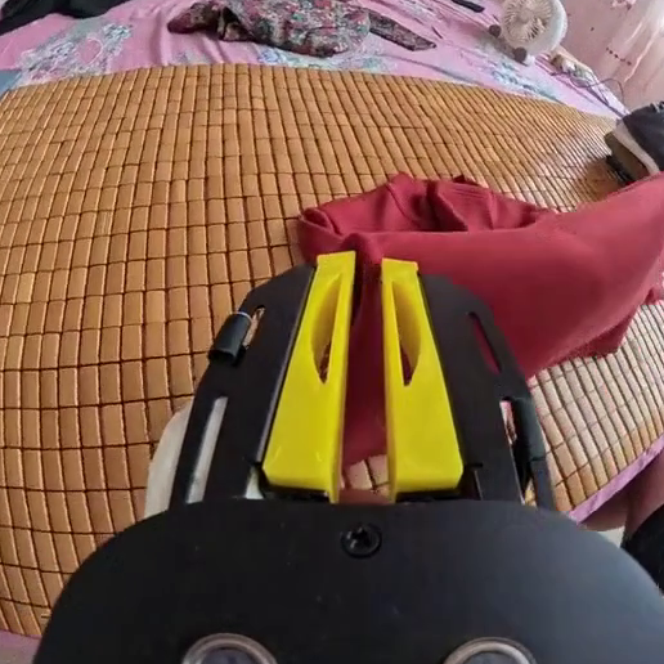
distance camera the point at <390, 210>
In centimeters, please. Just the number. 46.1
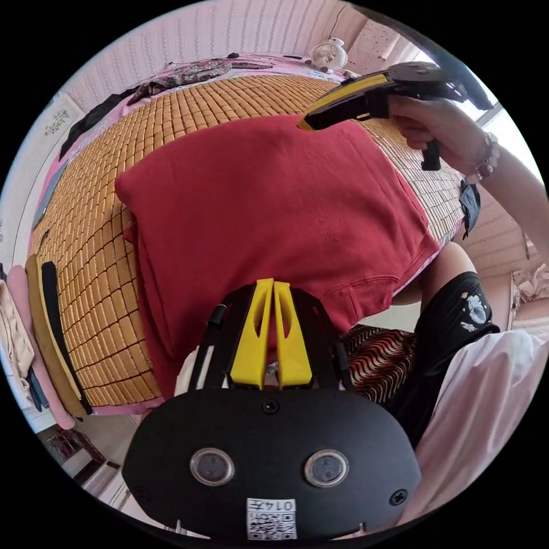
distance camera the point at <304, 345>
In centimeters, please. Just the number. 7.5
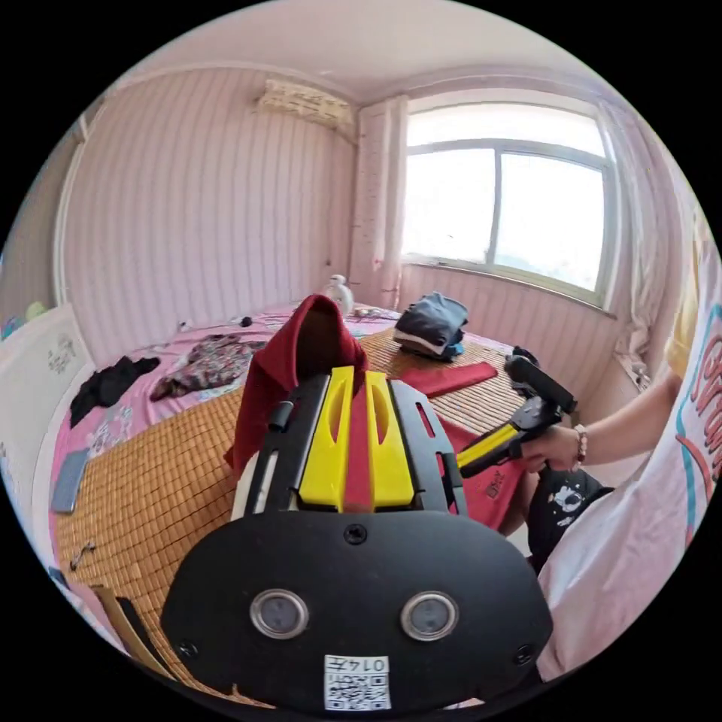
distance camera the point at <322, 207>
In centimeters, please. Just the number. 181.9
